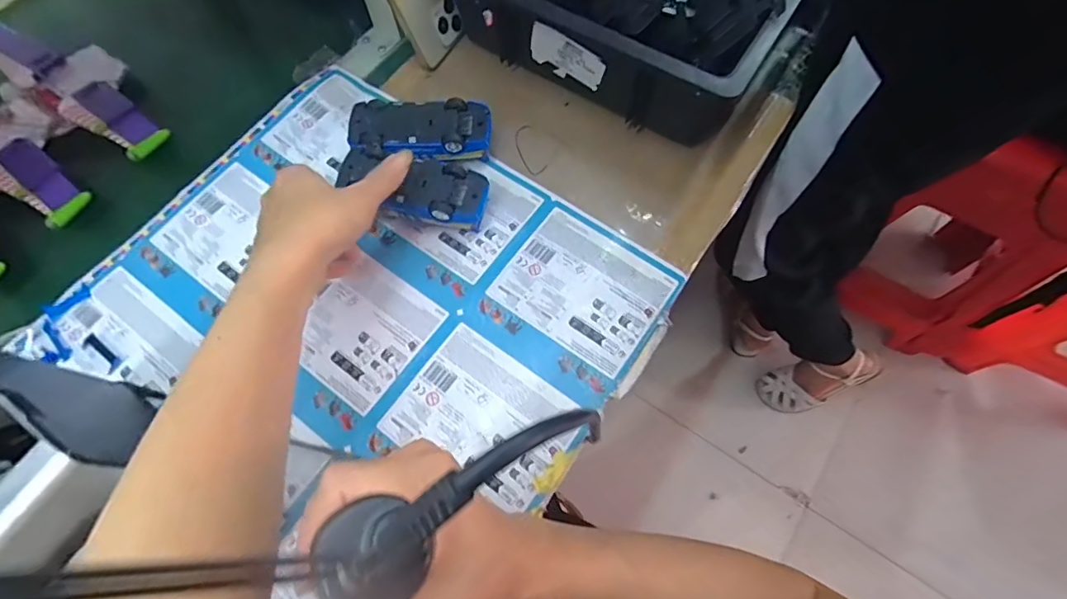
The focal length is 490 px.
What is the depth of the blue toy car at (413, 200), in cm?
44.4
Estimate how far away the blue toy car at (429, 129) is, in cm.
47.1
